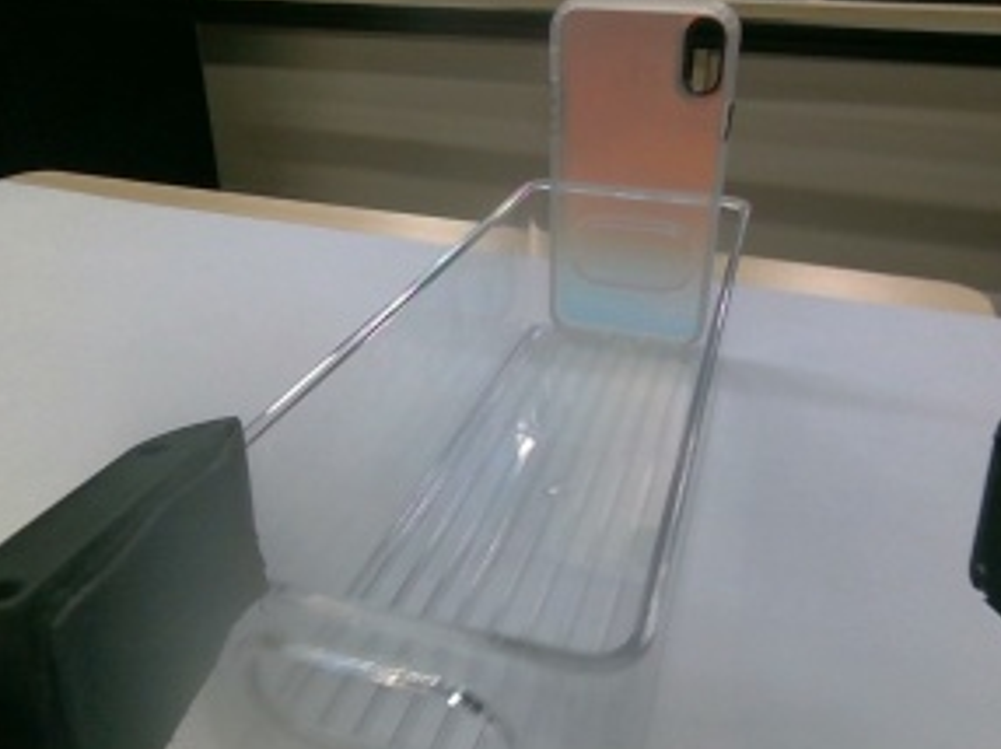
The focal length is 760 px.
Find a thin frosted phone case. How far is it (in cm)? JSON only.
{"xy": [642, 47], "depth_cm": 29.5}
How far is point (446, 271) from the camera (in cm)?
26.2
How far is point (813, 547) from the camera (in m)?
0.25
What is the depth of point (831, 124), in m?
1.39
